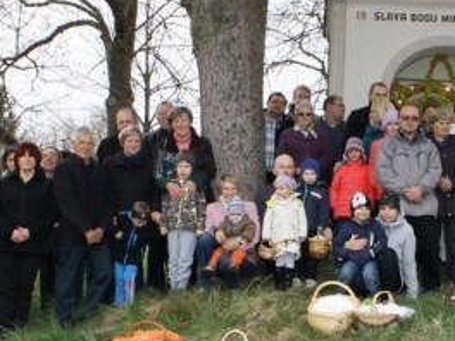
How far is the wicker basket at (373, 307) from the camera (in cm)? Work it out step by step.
Opposite edges: (353, 314), (398, 314)
Physical span ~ 30.4 cm
Span in pixels = 398 - 353 = 45 px
Focal length ~ 990 px
Depth = focal length * physical span / span in pixels = 990 * 30.4 / 45 = 668.8 cm
